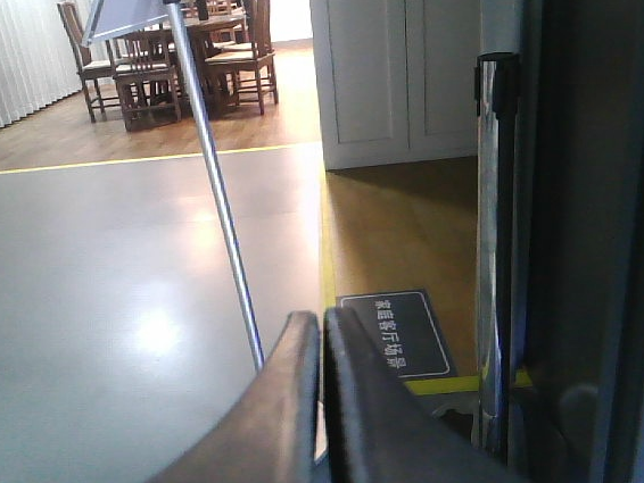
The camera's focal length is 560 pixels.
**is the camera less than 290 centimetres away from the dark floor sign**
yes

**So how far away from us is pixel <460, 391> in this picture? Round it. Write numbers in words.**
one hundred fifty-three centimetres

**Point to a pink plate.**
pink plate not visible

**Checking: how far is the chrome post at <490, 242> from my camera right now? Round it. Write numbers in words.**
one hundred seven centimetres

**Estimate the camera's range to pixel <360, 131>. Round it. Write numbers in words.**
three hundred twenty-five centimetres

